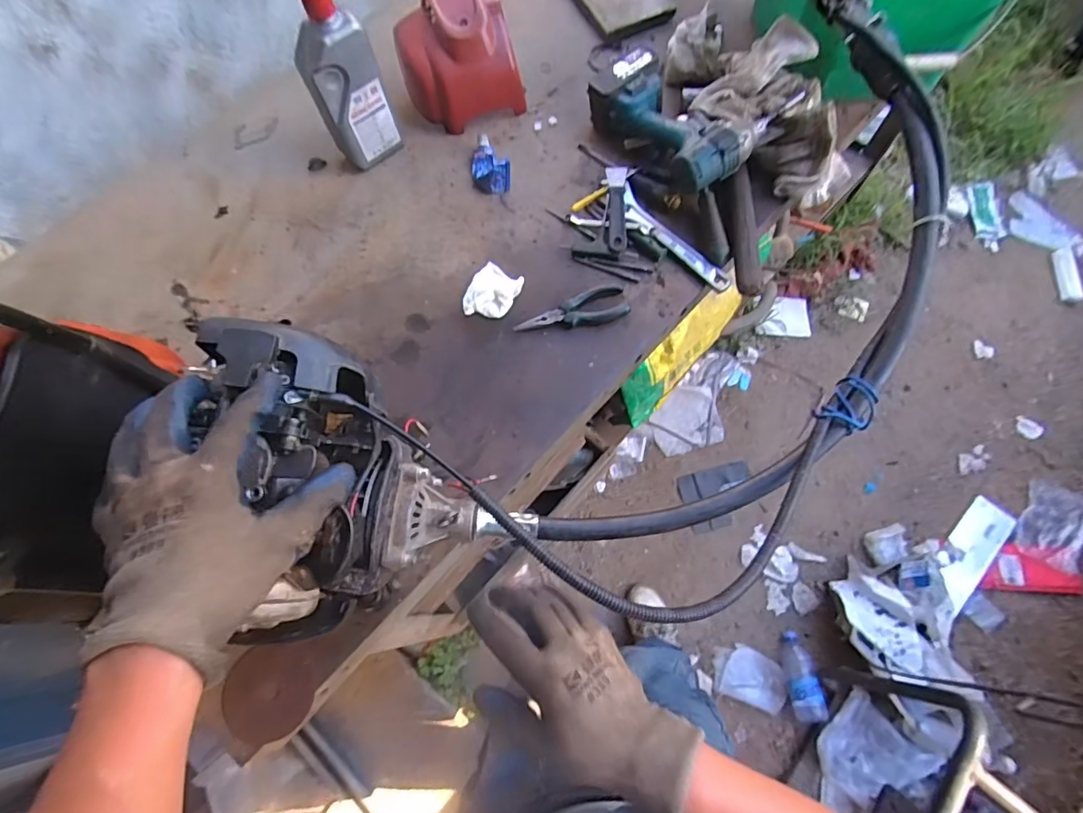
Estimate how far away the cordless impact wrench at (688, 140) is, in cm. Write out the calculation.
Opposite edges: (588, 86), (778, 135)
Physical size across the view ≈ 29.5 cm
Size in pixels = √((778 − 588)² + (135 − 86)²) = 196 px
Focal length ≈ 510 px
Distance = focal length × physical size / size in pixels = 510 × 29.5 / 196 = 76.8 cm
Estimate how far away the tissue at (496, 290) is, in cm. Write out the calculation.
Opposite edges: (491, 262), (467, 316)
Physical size across the view ≈ 8.1 cm
Size in pixels = √((491 − 467)² + (316 − 262)²) = 59 px
Distance = focal length × physical size / size in pixels = 510 × 8.1 / 59 = 70.0 cm
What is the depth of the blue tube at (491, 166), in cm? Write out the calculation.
Opposite edges: (484, 134), (484, 193)
Physical size across the view ≈ 9.1 cm
Size in pixels = 193 − 134 = 59 px
Distance = focal length × physical size / size in pixels = 510 × 9.1 / 59 = 78.7 cm
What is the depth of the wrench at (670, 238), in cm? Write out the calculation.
Opposite edges: (623, 197), (725, 290)
Physical size across the view ≈ 19.8 cm
Size in pixels = √((725 − 623)² + (290 − 197)²) = 138 px
Distance = focal length × physical size / size in pixels = 510 × 19.8 / 138 = 73.2 cm
